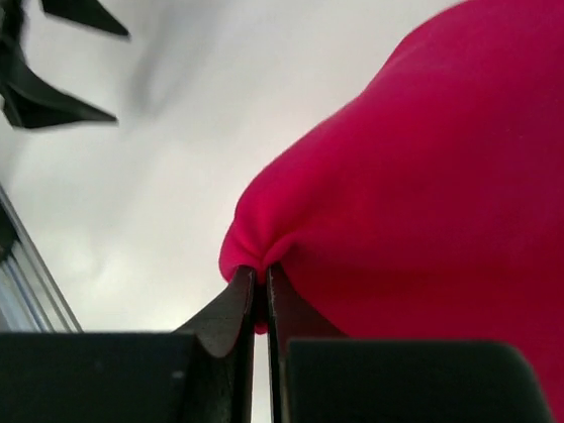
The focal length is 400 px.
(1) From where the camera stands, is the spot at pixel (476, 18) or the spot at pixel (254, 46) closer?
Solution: The spot at pixel (476, 18), I think.
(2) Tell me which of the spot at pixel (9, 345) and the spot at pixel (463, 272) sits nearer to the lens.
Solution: The spot at pixel (9, 345).
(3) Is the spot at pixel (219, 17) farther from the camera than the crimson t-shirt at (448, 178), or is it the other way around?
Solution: The more distant is the spot at pixel (219, 17).
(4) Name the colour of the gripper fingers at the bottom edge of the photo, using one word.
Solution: Black
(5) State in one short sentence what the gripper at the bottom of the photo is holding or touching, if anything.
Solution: The gripper is pinching a piece of red fabric.
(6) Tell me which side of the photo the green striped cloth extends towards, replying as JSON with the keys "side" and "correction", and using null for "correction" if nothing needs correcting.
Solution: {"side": "right", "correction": "The cloth is plain red, not green striped."}
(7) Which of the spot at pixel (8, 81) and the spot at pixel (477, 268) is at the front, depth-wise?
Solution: Pretty sure it's the spot at pixel (477, 268).
